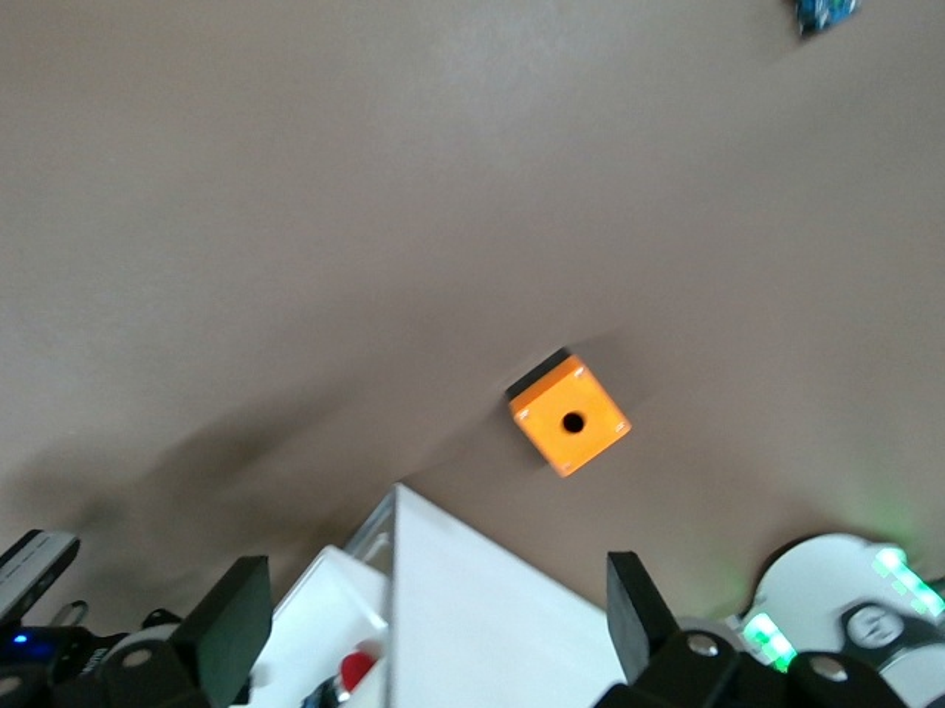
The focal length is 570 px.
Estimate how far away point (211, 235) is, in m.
0.48
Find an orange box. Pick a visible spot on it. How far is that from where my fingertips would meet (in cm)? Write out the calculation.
Where the fingertips would meet: pixel (438, 564), depth ≈ 16.4 cm
Orange box: pixel (558, 404), depth ≈ 48.9 cm
Ahead = object depth - fingertip depth = 48.9 - 16.4 = 32.5 cm
Right of the fingertips ≈ 8.2 cm
Down from the fingertips ≈ -1.8 cm
Total distance = √(ahead² + right² + down²) = √(32.5² + 8.2² + (-1.8)²) = 33.6 cm
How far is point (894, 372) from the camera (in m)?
0.57
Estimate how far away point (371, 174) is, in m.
0.48
